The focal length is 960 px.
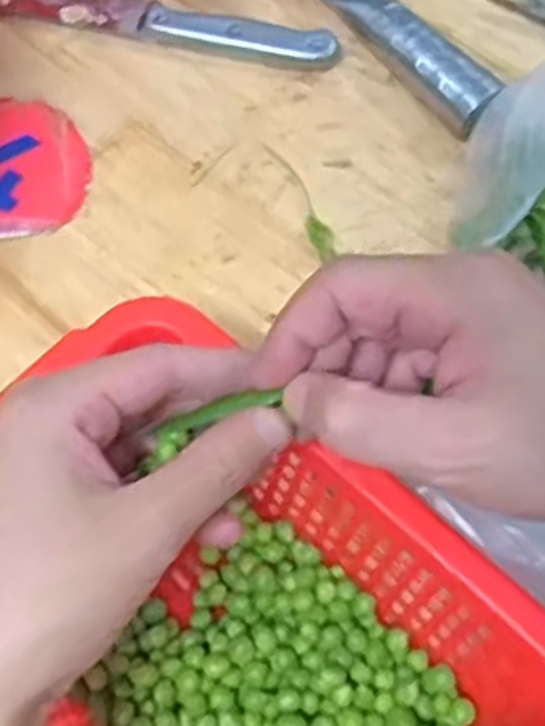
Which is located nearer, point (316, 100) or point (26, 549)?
point (26, 549)

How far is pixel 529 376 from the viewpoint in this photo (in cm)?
28.6

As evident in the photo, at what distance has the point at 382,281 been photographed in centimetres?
30.0

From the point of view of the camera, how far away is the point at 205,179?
491mm

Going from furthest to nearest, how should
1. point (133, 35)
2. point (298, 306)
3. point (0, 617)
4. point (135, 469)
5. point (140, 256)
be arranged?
1. point (133, 35)
2. point (140, 256)
3. point (135, 469)
4. point (298, 306)
5. point (0, 617)

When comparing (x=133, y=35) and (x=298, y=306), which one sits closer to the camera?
(x=298, y=306)

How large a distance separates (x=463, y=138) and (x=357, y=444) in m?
0.253

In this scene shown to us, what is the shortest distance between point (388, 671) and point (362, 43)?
1.066ft

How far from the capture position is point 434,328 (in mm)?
297

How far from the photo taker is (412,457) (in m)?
0.293

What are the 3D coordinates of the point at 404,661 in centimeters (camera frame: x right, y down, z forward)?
(5.2, 11.6, 39.1)

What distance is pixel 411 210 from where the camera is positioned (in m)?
0.486

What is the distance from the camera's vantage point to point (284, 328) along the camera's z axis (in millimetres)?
316

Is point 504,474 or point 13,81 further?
point 13,81

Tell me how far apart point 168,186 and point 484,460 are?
0.851 feet

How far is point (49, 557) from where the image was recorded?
28.1 cm

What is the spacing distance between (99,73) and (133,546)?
311 mm

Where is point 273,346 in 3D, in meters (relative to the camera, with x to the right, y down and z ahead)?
(0.000, -0.006, 0.319)

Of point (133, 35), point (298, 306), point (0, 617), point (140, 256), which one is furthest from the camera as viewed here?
point (133, 35)

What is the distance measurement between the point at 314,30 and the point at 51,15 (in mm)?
148

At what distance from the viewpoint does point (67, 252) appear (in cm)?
47.2

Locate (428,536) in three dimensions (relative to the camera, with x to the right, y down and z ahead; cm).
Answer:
(5.5, 6.1, 34.8)
